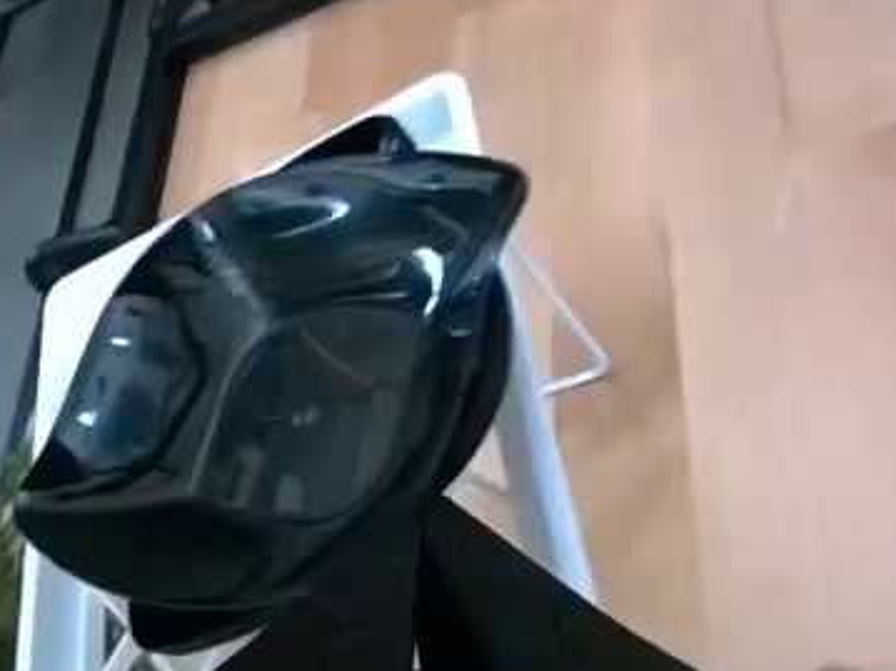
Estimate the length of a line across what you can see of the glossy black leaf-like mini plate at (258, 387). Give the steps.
Actual size: about 9.8 cm
Edge pixels: (100, 588), (480, 157)
Size in pixels = sqrt((480 - 100)^2 + (588 - 157)^2) = 575 px
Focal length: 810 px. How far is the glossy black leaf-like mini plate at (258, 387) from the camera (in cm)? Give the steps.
Distance = focal length * actual size / size in pixels = 810 * 9.8 / 575 = 13.8 cm
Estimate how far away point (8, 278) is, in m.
2.269
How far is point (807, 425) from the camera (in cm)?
26.5
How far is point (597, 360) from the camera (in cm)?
31.2
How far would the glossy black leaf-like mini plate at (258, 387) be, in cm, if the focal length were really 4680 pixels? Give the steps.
Distance = focal length * actual size / size in pixels = 4680 * 9.8 / 575 = 79.8 cm
